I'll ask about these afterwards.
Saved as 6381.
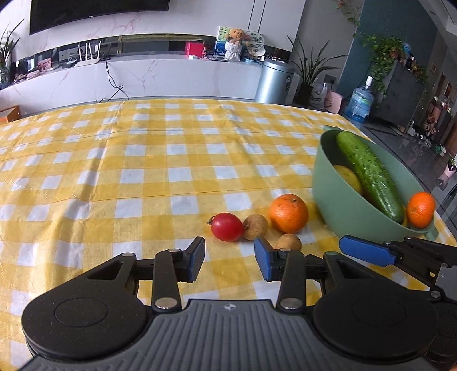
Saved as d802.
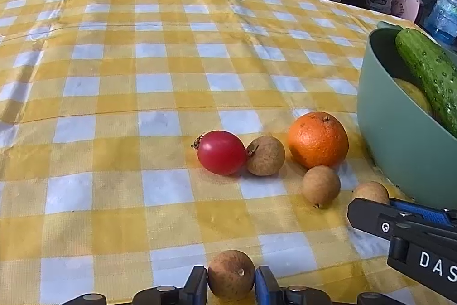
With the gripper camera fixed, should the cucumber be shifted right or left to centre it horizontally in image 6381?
left
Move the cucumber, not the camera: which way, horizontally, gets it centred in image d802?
left
